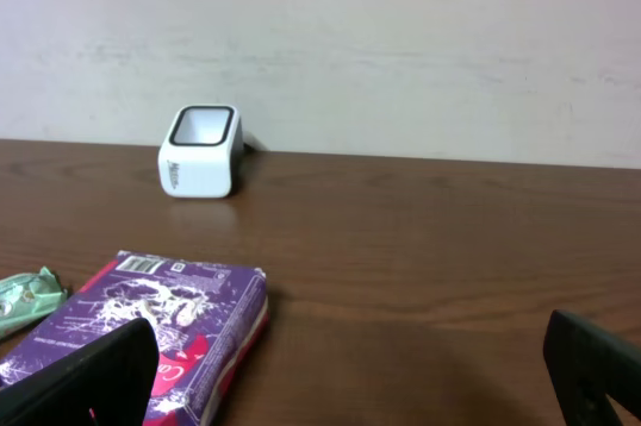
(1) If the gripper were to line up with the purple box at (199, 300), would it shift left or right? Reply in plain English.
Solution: In the photo, the purple box at (199, 300) is found to the left of the gripper.
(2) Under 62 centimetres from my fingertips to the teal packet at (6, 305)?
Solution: Yes
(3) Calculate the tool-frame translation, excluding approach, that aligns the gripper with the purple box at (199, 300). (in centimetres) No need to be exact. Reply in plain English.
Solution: Aligning the claw with the purple box at (199, 300) in the gripper's own frame takes 10 centimetres to the left and 9 centimetres down.
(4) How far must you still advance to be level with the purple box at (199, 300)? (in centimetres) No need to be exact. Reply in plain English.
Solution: The along-axis distance from the fingertips to the purple box at (199, 300) works out to 13 centimetres.
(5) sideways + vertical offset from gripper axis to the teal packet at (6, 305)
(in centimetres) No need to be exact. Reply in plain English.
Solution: The sideways and vertical offset from the gripper's axis to the teal packet at (6, 305) is 25 centimetres to the left and 11 centimetres down.
